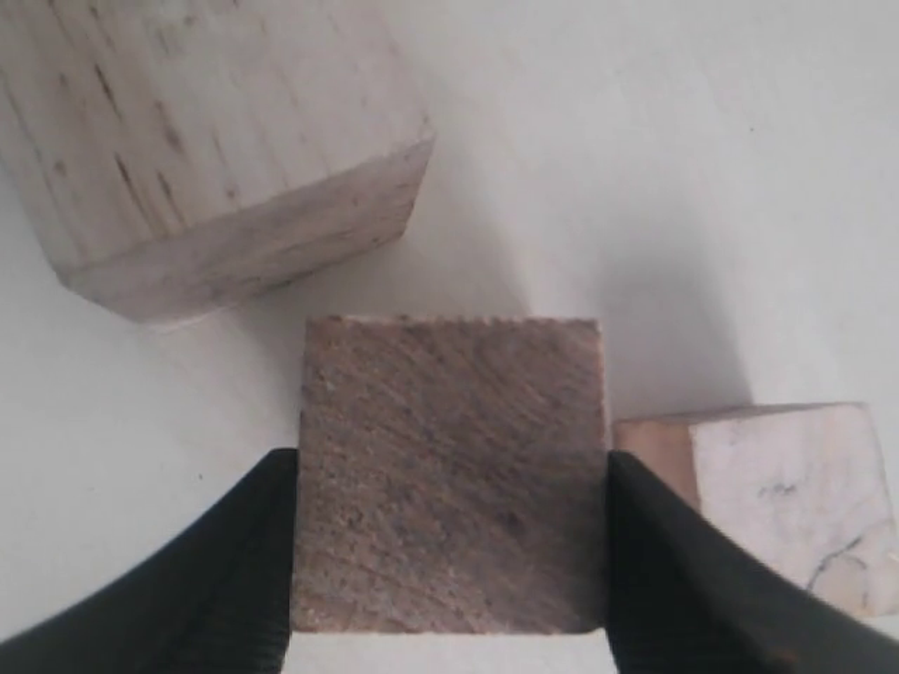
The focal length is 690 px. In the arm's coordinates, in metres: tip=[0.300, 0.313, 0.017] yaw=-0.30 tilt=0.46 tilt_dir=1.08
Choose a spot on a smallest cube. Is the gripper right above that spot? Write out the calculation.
Smallest cube: at (788, 480)
Spot straight below the gripper: (456, 504)
Offset right in the picture ~ 0.064 m
Offset up in the picture ~ 0.004 m
Picture right, in the arm's axes = (cos(yaw), sin(yaw)) = (cos(-0.30), sin(-0.30)) = (0.955, -0.296)
Picture up, in the arm's axes = (-sin(yaw), cos(yaw)) = (0.296, 0.955)
Move = offset right * picture right + offset up * picture up = 0.064 * (0.955, -0.296) + 0.004 * (0.296, 0.955) = (0.062, -0.015) m
Target = tip + move = (0.300, 0.313) + (0.062, -0.015) = (0.362, 0.298) m
Distance to move = sqrt(0.062**2 + (-0.015)**2) = 0.064 m
Lined up (within 0.02 m)? 0.064 >= 0.02, so no
